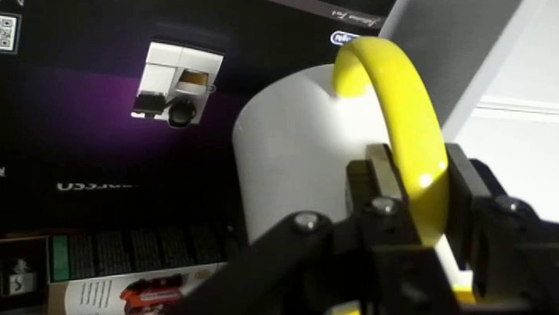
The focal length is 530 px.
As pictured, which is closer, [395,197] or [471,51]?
[395,197]

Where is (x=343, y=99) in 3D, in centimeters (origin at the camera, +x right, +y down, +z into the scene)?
(2.4, -2.1, 19.4)

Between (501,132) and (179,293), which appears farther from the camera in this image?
(501,132)

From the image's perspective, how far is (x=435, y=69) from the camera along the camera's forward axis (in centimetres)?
25.5

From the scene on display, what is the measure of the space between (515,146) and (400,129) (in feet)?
0.929

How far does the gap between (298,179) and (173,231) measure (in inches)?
6.59

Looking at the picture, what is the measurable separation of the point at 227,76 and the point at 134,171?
77 mm

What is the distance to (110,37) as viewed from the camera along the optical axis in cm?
23.5

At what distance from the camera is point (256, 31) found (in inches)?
10.02

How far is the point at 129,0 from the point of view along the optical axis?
0.737 ft

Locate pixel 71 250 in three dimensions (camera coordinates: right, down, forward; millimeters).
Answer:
(-115, 51, 307)

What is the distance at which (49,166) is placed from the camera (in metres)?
0.276

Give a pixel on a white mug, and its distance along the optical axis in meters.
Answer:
(298,158), 0.189 meters

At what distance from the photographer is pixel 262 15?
0.818 ft

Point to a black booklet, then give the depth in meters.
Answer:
(72, 55), 0.235 meters

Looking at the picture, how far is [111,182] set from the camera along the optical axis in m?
0.297

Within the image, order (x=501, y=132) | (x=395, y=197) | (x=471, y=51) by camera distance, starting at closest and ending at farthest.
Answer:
(x=395, y=197) < (x=471, y=51) < (x=501, y=132)

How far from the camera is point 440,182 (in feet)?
0.488

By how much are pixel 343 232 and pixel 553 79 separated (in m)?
0.498
